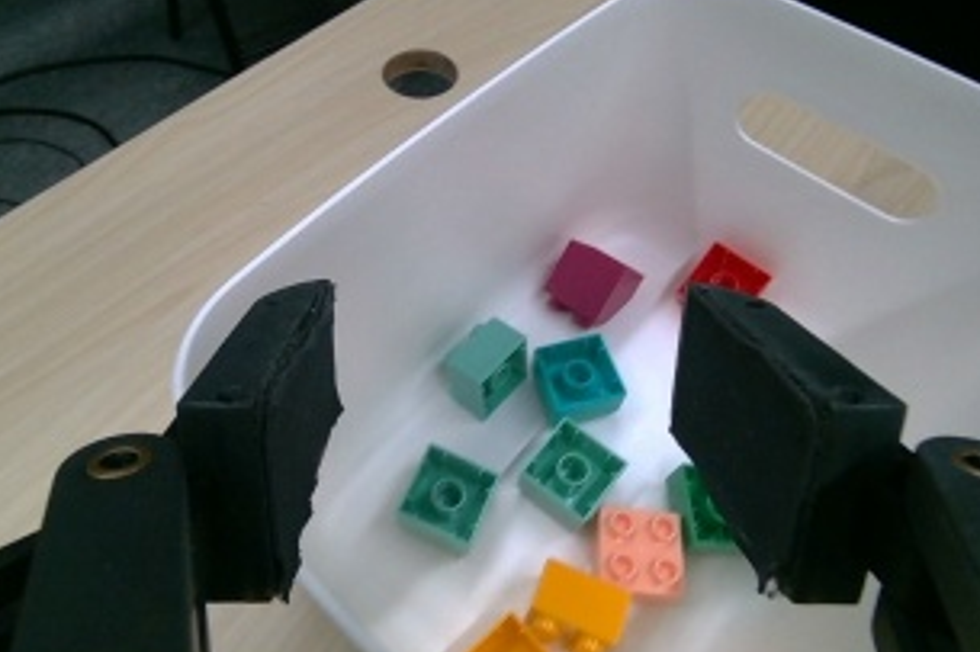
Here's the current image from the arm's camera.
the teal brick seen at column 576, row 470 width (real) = 3.0 centimetres.
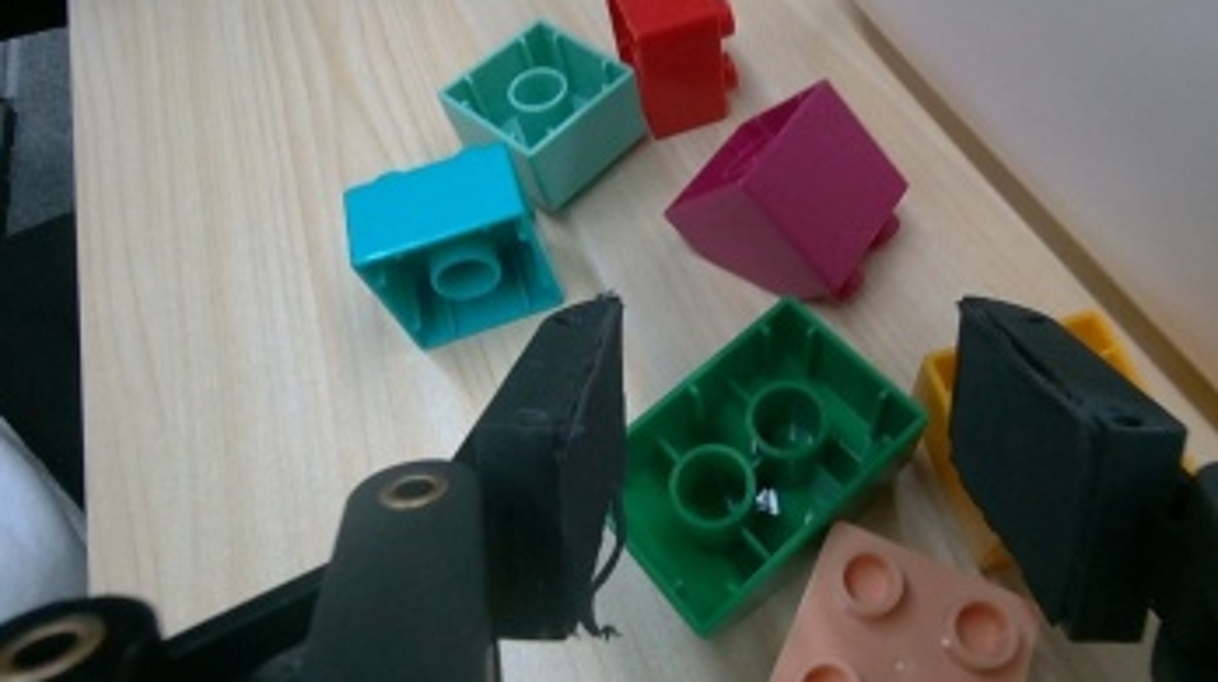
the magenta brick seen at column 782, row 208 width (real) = 3.8 centimetres.
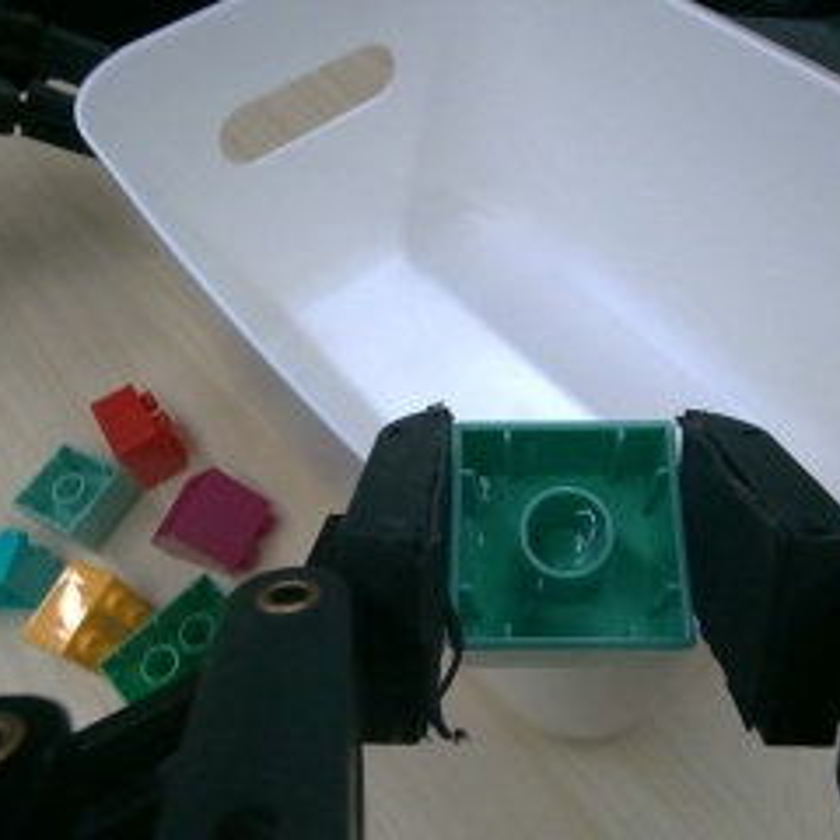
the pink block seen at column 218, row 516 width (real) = 3.6 centimetres.
